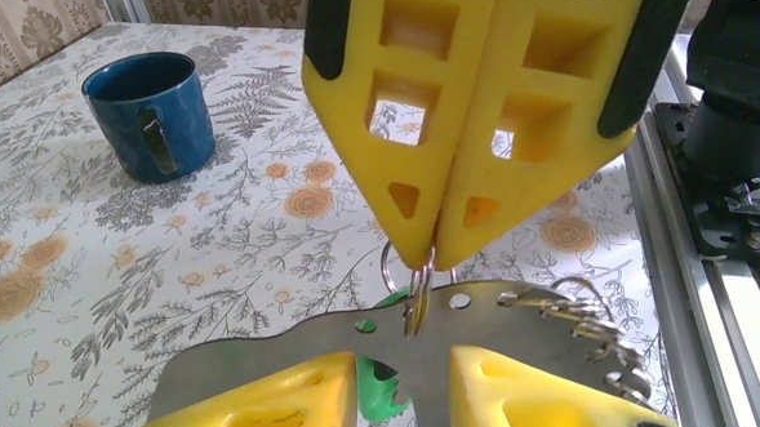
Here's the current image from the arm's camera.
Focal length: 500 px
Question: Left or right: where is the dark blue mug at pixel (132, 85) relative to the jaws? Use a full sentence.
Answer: In this image, the dark blue mug at pixel (132, 85) sits on the gripper's left.

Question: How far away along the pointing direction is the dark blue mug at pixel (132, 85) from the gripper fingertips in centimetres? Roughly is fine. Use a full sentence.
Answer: Projected onto the approach axis, the distance from the fingertips to the dark blue mug at pixel (132, 85) comes to 37 cm.

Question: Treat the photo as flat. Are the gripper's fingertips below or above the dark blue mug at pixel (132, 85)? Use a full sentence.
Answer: In the photo, the gripper's fingertips are below the dark blue mug at pixel (132, 85).

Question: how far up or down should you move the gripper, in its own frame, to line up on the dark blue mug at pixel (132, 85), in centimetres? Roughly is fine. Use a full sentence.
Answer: The TCP, moving up or down in the gripper's own frame to center on the dark blue mug at pixel (132, 85), needs to go 4 cm down.

